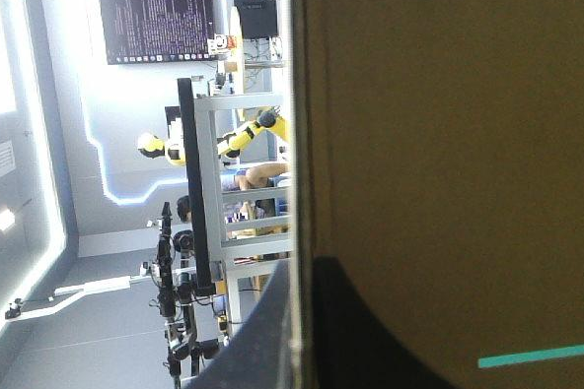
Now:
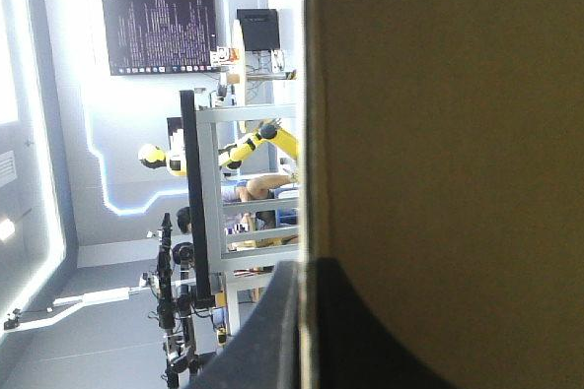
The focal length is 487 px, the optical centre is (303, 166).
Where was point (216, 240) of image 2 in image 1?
[216, 229]
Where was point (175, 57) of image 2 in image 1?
[172, 45]
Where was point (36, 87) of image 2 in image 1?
[33, 76]
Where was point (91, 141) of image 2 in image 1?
[89, 131]
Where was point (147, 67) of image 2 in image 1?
[144, 56]
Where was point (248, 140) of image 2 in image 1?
[246, 128]
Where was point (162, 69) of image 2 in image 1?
[159, 58]
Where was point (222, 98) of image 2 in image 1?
[220, 87]
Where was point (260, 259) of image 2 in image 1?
[261, 247]
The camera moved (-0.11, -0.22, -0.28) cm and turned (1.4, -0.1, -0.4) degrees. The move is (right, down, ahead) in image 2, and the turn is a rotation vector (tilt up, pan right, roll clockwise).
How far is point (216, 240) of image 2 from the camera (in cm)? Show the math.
Same point in image 1: (216, 229)
Lens distortion: small
With the camera's turn undone = (216, 229) rotated by (-1.4, 0.1, 0.4) degrees = (216, 241)
Shift in y = 241 - 240 = 1 px, too small to triangulate
Depth: about 154.6 cm
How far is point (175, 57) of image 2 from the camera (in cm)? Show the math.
Same point in image 1: (172, 45)
Lens distortion: small
With the camera's turn undone = (172, 45) rotated by (-1.4, 0.1, 0.4) degrees = (174, 57)
Shift in x = 174 - 175 = -1 px, too small to triangulate
Depth: about 468.2 cm
